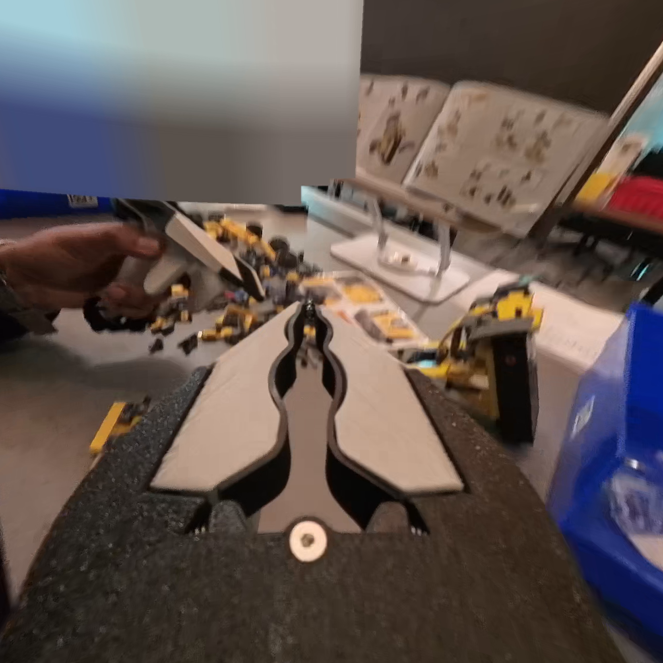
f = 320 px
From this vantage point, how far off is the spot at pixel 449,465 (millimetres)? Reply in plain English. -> The depth is 69 mm.
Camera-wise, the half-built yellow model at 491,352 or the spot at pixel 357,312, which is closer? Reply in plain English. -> The half-built yellow model at 491,352, it seems.
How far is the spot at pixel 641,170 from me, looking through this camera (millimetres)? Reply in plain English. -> Looks like 2563 mm.
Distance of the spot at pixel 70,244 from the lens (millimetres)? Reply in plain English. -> Depth: 222 mm.
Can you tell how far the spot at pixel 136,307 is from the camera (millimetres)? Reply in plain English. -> Depth: 251 mm.
